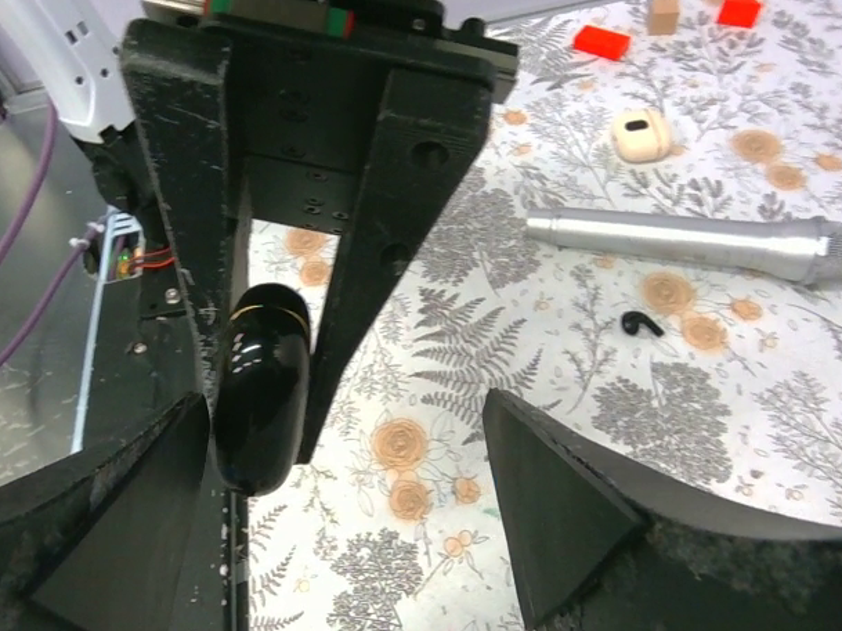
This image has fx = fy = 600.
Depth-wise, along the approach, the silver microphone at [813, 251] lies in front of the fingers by 22.6 cm.
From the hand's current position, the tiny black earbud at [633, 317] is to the right.
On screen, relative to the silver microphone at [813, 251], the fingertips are lower.
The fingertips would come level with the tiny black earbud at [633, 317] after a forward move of 21.0 cm.
